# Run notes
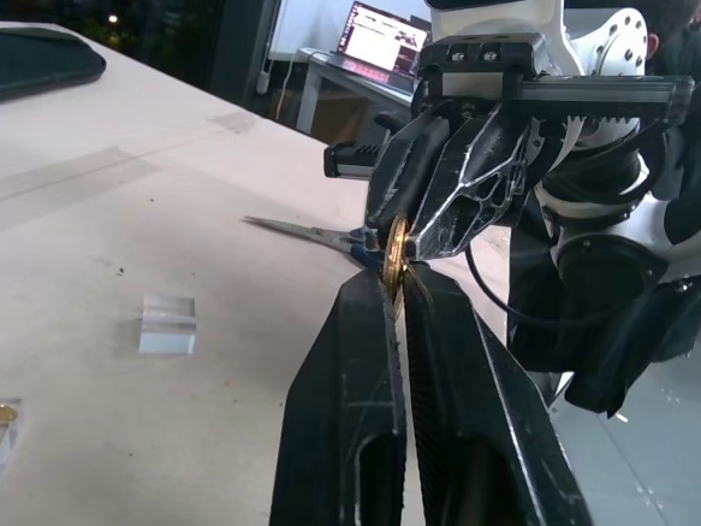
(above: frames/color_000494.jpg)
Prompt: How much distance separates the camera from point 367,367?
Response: 6.6 cm

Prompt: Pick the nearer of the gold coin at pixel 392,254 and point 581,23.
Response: the gold coin at pixel 392,254

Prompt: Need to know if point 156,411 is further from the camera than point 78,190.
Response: no

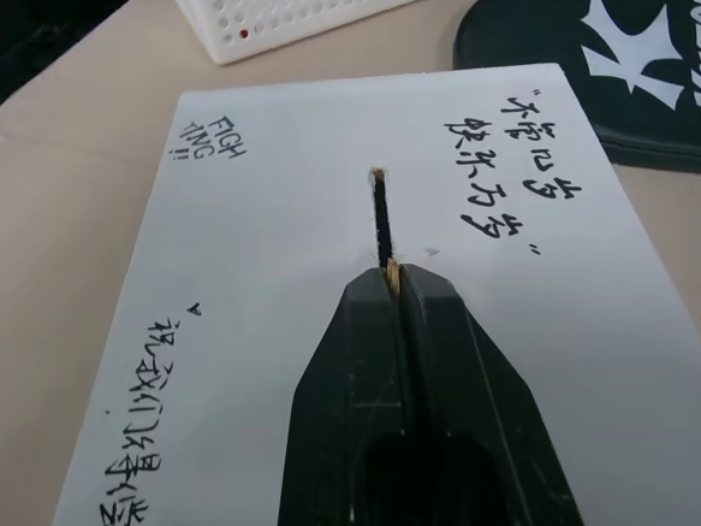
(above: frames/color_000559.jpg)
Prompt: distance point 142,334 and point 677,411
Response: 11.6 cm

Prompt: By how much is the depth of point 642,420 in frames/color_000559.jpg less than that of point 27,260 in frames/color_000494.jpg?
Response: 19.1 cm

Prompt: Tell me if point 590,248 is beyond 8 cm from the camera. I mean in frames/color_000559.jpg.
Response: yes

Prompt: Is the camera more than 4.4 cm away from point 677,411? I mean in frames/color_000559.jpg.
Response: yes

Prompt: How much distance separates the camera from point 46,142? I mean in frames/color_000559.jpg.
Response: 38.0 cm

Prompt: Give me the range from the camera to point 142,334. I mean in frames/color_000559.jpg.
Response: 11.0 cm

